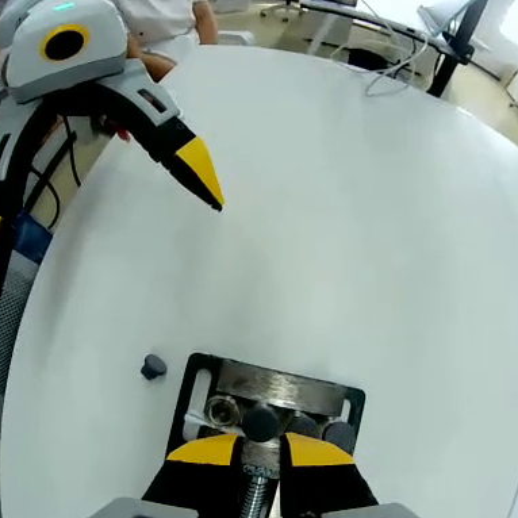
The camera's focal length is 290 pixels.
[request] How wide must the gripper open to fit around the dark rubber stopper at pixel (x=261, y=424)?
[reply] Best guess: 1.9 cm.
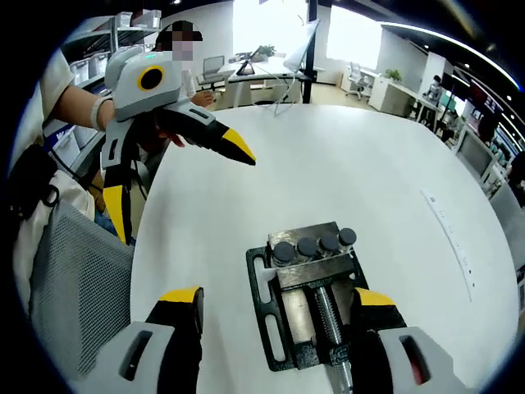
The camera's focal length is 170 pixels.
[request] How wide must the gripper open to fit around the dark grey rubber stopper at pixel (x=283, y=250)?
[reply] Best guess: 1.8 cm.
